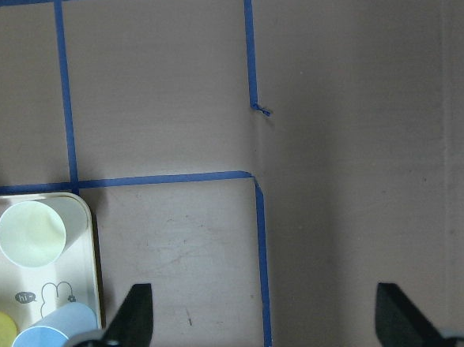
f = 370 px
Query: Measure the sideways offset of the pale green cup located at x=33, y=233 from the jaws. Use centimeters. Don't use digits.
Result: Left by twenty-eight centimetres.
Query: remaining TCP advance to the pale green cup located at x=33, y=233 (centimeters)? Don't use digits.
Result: Thirty centimetres.
